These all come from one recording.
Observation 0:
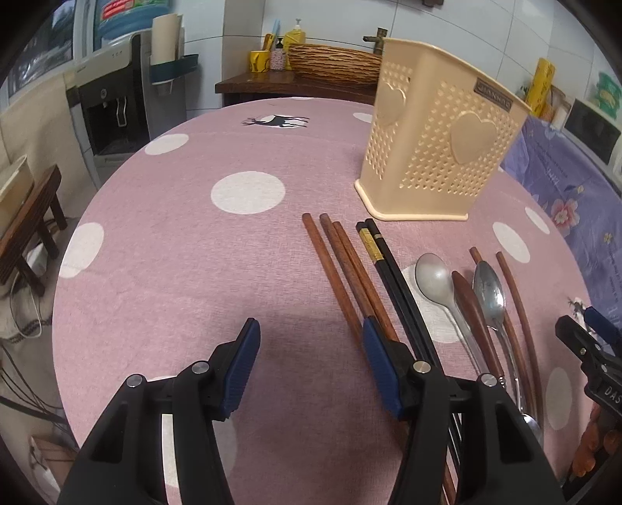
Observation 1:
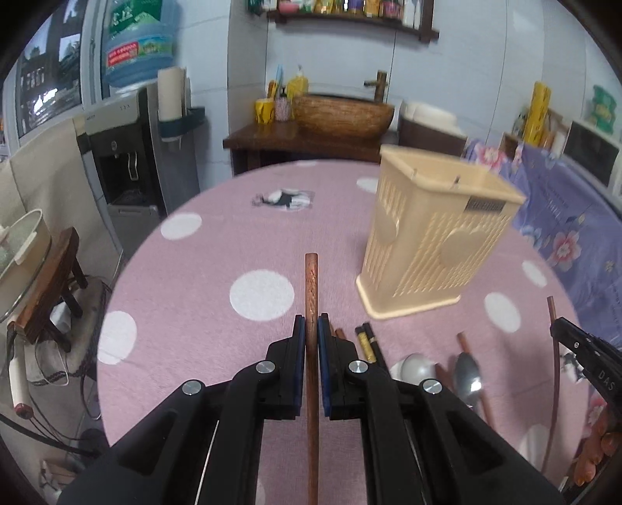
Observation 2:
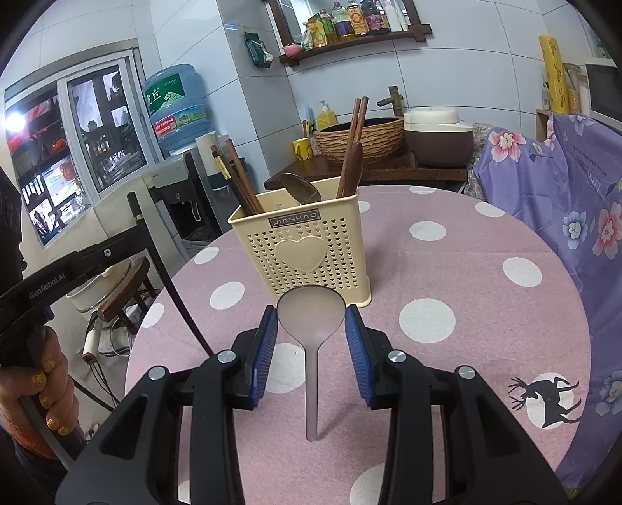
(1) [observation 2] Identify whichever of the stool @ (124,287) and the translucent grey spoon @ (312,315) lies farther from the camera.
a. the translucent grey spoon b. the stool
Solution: b. the stool
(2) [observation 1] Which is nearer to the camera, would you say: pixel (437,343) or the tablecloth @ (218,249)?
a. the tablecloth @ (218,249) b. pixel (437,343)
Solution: b. pixel (437,343)
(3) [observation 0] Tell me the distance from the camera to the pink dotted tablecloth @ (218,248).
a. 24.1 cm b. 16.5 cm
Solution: b. 16.5 cm
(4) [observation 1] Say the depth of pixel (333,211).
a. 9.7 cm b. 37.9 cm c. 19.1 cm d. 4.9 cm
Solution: b. 37.9 cm
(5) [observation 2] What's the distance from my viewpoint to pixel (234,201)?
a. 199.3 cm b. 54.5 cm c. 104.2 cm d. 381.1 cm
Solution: c. 104.2 cm
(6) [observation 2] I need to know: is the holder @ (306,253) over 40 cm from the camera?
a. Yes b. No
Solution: b. No
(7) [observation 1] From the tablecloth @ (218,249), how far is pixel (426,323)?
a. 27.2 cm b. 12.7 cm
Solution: a. 27.2 cm
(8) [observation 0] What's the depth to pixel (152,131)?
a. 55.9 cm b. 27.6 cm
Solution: a. 55.9 cm
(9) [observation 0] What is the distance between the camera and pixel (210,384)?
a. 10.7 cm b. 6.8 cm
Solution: b. 6.8 cm
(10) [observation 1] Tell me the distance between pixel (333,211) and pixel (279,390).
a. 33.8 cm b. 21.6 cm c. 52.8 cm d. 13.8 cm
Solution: a. 33.8 cm
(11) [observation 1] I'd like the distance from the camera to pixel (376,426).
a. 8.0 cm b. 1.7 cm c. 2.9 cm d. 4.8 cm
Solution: d. 4.8 cm
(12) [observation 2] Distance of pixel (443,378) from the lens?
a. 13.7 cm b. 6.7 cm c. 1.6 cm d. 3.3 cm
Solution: b. 6.7 cm
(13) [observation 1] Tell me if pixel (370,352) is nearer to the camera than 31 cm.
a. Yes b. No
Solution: a. Yes
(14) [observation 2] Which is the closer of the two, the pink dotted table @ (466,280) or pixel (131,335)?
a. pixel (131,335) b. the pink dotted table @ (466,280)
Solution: b. the pink dotted table @ (466,280)
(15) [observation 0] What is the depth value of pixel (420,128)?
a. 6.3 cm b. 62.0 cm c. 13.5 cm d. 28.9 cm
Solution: c. 13.5 cm
